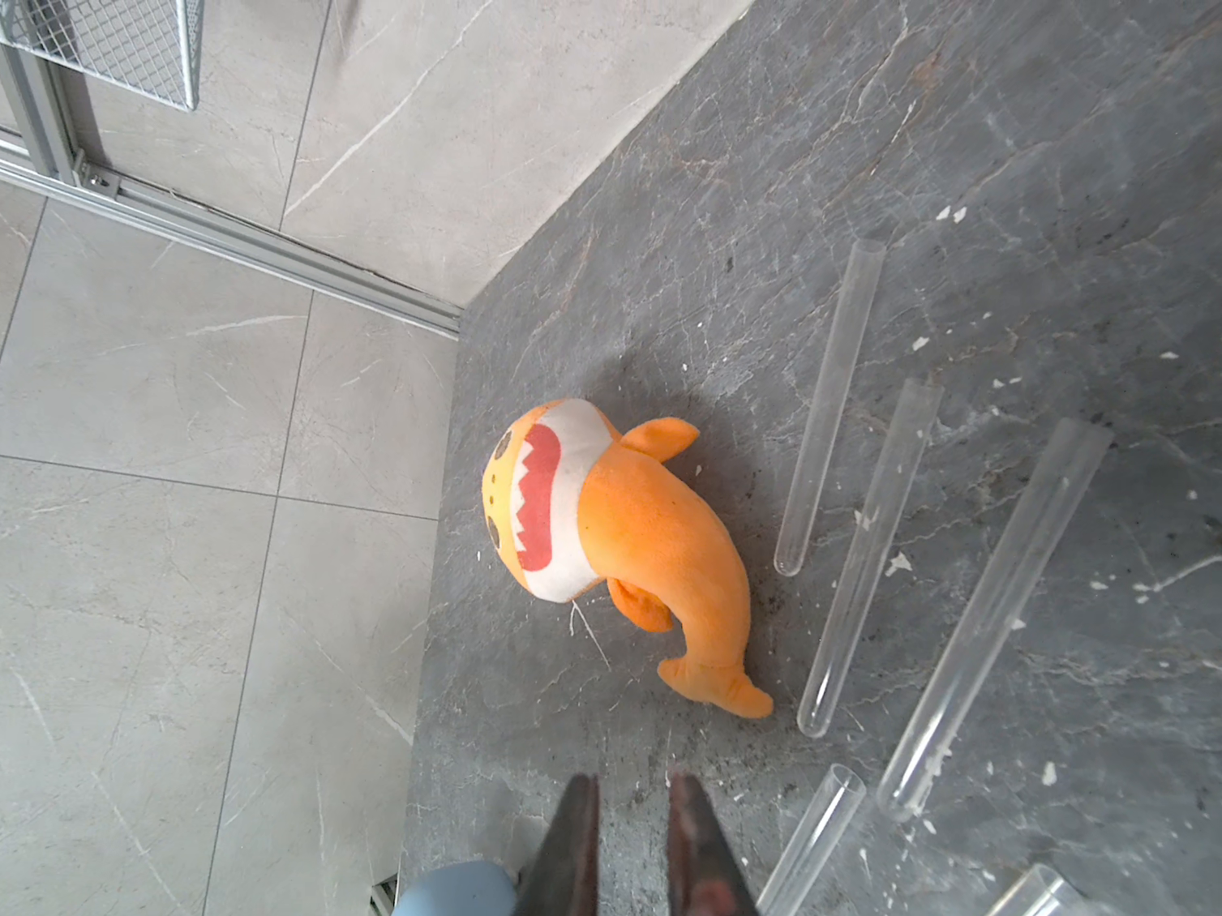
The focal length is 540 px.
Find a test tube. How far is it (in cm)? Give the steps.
Pixel: (1075, 451)
Endpoints: (887, 815), (1088, 424)
Size in the image = √((1088 - 887)² + (815 - 424)²) = 440 px
Real size ≈ 15.4 cm
Distance from the camera = focal length × real size / size in the image = 540 × 15.4 / 440 = 18.9 cm
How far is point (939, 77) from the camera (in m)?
0.244
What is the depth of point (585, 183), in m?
0.513
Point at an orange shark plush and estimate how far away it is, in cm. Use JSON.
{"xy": [589, 511], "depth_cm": 29.3}
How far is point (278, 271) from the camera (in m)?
0.684
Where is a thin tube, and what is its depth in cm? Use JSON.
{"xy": [864, 265], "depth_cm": 25.3}
